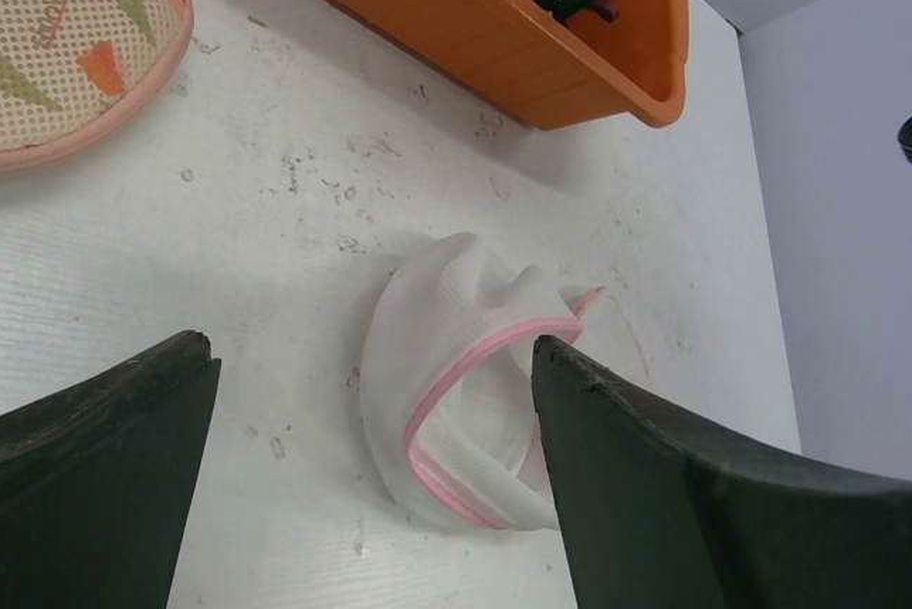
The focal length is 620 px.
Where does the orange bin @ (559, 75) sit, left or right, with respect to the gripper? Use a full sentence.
In the photo, the orange bin @ (559, 75) is found to the right of the gripper.
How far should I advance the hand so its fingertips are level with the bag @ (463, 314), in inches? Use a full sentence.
The forward distance from the fingertips along the approach axis to the bag @ (463, 314) is 2.6 inches.
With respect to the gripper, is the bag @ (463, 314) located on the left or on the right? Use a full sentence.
To grasp the bag @ (463, 314), the jaws have to slide right.
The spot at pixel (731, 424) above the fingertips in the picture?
No.
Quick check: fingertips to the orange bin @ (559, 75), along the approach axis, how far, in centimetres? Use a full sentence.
Depth-wise, along the approach, the orange bin @ (559, 75) lies in front of the fingers by 27.4 centimetres.
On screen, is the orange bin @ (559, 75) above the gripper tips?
Yes.
